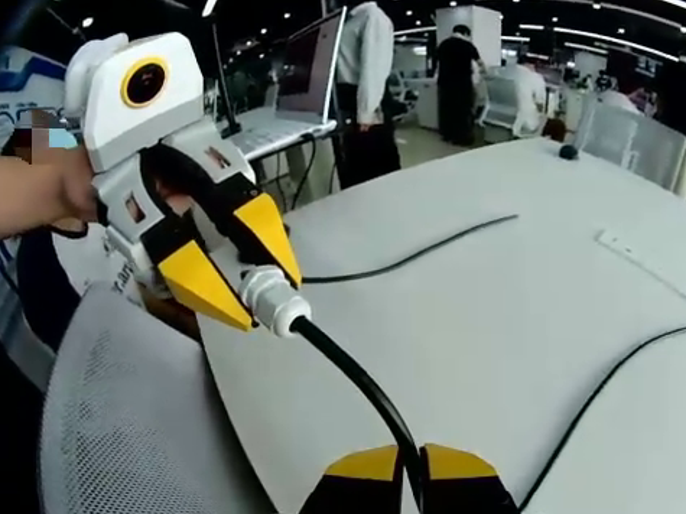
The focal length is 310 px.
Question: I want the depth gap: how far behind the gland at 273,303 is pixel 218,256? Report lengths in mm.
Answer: 390

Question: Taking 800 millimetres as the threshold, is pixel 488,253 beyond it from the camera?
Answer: No.

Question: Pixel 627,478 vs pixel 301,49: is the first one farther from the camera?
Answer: No.

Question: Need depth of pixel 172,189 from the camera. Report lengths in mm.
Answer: 164

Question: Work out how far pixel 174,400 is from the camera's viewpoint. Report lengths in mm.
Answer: 257

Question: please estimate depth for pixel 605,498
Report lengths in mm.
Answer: 112

